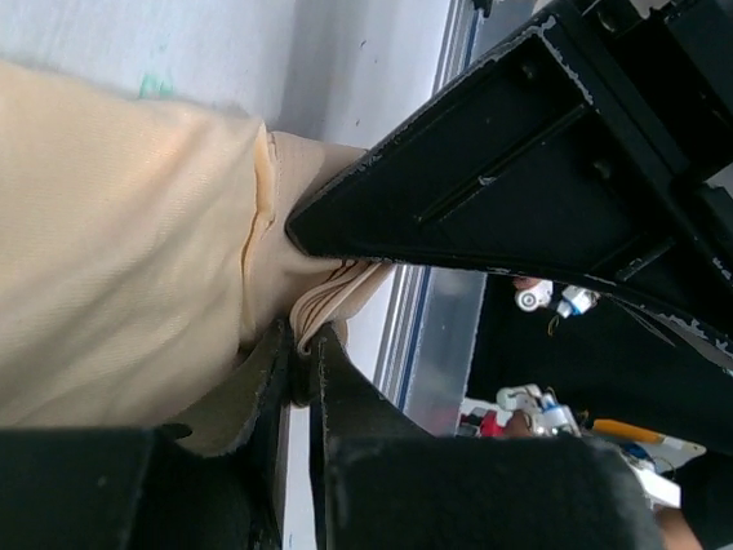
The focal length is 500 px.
Question: Measure the gap from the fingertips to the beige underwear @ (81, 266). Round it. Tell me briefly.
Answer: Around 3 inches to the beige underwear @ (81, 266).

